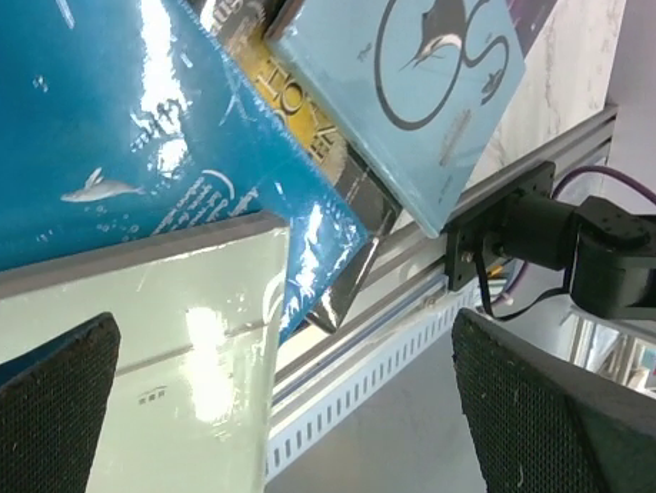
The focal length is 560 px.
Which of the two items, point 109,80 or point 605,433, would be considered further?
point 109,80

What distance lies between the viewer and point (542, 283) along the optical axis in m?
0.718

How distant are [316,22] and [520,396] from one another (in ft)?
0.668

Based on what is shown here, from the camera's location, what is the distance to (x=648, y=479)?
0.227 ft

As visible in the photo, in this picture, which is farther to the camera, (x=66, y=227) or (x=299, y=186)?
(x=299, y=186)

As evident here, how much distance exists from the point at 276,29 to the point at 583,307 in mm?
365

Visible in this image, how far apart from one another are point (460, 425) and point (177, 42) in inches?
23.13

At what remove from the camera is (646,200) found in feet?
2.515

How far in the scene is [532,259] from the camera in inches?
20.83

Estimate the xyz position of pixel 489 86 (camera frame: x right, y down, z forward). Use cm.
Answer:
(11.2, -11.1, 39.8)

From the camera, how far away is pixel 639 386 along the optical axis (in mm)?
1403

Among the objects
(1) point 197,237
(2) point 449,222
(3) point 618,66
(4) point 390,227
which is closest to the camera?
(1) point 197,237

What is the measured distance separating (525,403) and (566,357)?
0.931 metres

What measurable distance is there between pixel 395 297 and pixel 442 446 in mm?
269

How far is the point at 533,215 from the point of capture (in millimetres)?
517

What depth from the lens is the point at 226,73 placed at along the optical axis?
0.663 feet

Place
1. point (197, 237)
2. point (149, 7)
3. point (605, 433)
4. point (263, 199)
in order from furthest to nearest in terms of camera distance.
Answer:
point (263, 199), point (197, 237), point (149, 7), point (605, 433)

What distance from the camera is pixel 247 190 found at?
0.764ft

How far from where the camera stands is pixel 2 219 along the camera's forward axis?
0.171 meters

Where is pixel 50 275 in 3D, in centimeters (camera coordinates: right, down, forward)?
(-9.2, 0.9, 17.8)

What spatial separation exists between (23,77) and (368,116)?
0.186 metres

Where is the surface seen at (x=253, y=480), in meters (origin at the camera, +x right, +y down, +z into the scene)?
(-0.040, 0.125, 0.294)

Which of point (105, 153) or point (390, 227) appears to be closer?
point (105, 153)
